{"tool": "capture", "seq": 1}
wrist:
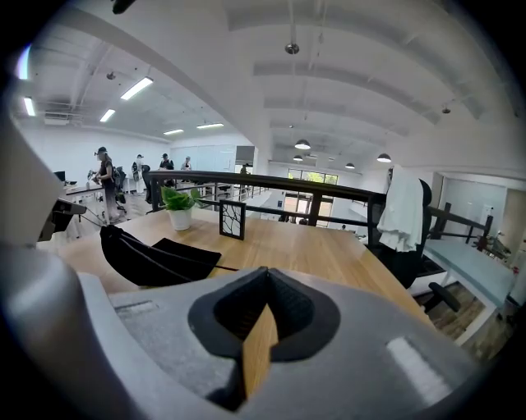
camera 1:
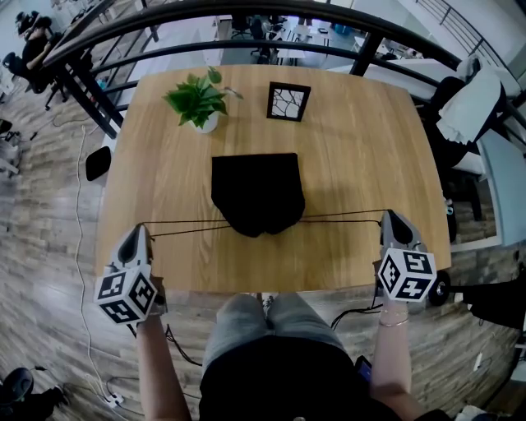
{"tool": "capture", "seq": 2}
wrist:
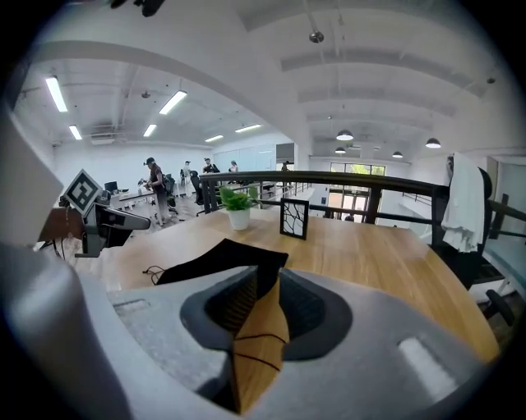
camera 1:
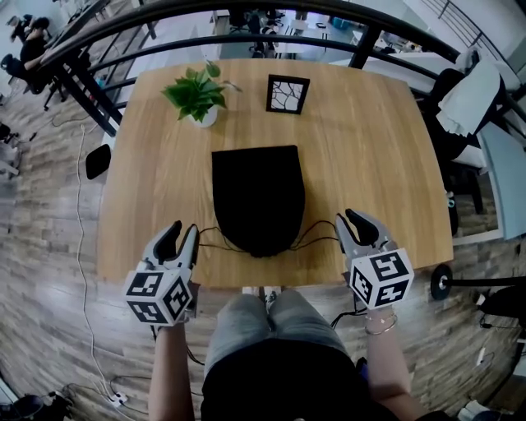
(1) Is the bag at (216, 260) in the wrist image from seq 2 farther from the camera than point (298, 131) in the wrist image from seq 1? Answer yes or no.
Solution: No
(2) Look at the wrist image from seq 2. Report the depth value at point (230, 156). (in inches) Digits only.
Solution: 213.1
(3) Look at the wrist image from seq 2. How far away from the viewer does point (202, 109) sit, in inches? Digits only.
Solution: 127.4
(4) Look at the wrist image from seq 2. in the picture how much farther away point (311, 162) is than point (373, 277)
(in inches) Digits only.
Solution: 234.3
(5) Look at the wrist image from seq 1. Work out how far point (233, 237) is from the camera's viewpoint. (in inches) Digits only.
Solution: 19.1
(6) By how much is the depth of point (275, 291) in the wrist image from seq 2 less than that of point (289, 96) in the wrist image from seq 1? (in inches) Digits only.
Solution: 104.4
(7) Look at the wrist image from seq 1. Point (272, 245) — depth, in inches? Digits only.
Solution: 18.2
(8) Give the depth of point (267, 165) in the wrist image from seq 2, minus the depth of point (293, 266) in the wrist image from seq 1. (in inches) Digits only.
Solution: 190.5
